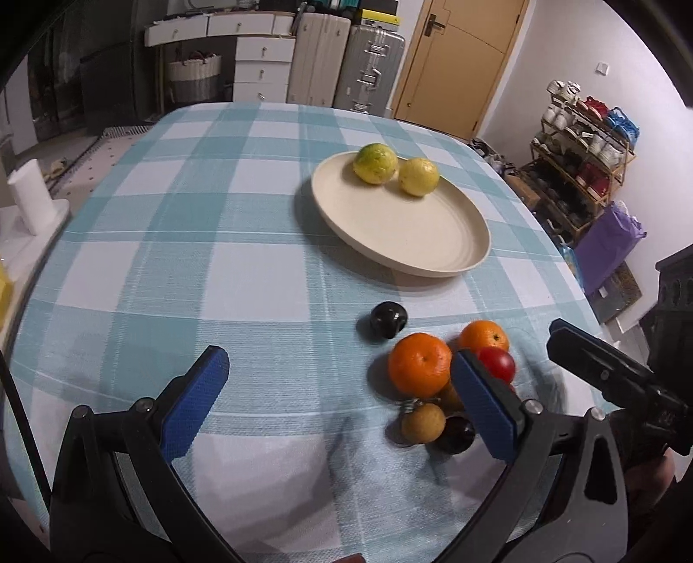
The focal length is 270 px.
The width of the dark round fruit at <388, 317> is 28mm.
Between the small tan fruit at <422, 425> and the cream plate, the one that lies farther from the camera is the cream plate.
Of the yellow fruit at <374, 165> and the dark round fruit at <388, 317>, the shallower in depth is the dark round fruit.
